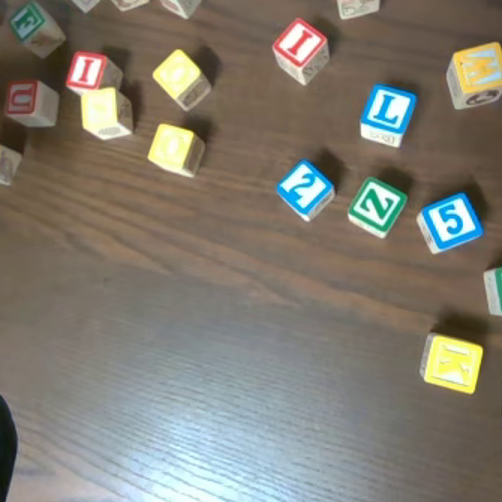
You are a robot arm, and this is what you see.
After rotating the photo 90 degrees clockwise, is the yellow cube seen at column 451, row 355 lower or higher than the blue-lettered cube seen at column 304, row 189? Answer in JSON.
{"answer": "lower"}
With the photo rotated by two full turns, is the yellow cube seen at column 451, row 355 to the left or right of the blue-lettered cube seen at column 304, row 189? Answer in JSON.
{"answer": "right"}
